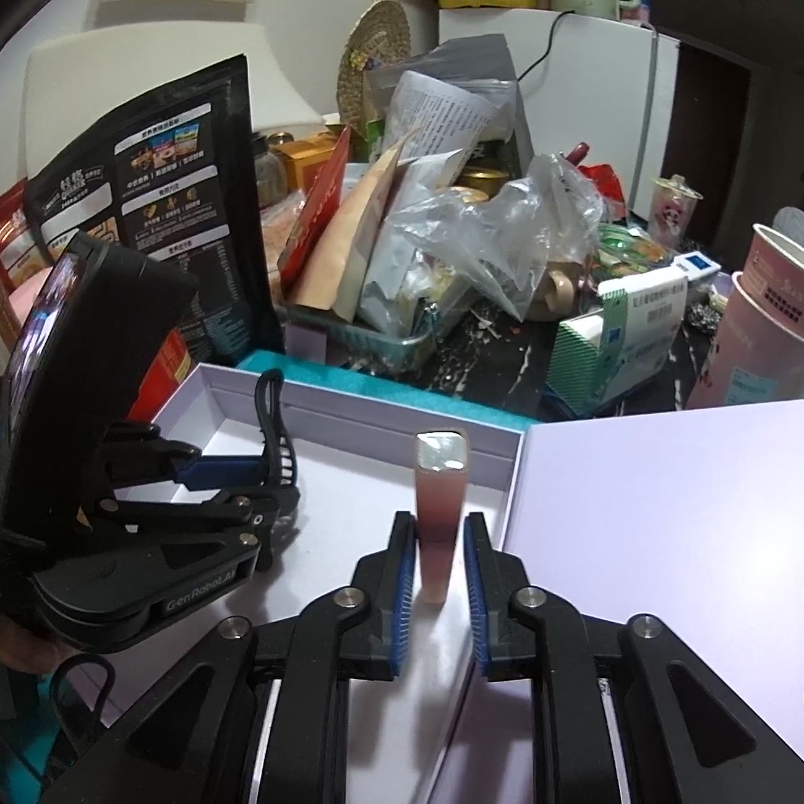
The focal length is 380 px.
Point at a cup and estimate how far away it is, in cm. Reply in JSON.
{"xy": [757, 361], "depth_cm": 18.7}
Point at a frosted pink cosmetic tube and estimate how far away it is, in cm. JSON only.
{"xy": [441, 453], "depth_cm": 9.3}
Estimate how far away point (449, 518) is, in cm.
10.7
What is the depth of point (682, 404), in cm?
29.7
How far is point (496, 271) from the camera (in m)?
0.248
